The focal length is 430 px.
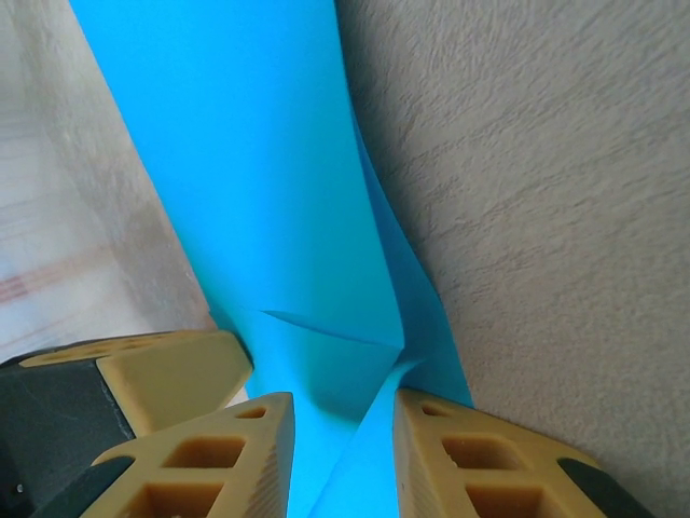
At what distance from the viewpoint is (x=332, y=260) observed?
0.288ft

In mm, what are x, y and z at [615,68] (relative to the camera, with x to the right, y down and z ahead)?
(29, -20, 45)

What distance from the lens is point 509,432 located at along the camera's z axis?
7.2cm

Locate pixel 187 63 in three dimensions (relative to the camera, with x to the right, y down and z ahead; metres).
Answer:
(-0.035, -0.044, 0.095)

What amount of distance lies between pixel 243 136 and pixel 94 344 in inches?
4.00

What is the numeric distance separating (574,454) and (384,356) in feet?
0.121

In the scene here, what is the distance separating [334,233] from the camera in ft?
0.275

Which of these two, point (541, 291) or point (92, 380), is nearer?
point (541, 291)

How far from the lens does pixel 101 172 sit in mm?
170

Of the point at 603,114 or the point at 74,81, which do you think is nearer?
the point at 603,114

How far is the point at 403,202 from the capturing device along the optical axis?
2.79 inches

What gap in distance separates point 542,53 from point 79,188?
0.704 feet

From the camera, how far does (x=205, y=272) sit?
0.135 meters

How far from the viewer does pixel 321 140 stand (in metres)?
0.076

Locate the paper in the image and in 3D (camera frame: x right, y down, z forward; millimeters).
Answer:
[281,216], at (-13, -9, 94)

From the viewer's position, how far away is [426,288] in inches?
2.89

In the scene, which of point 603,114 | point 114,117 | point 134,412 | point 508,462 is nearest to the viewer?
point 603,114
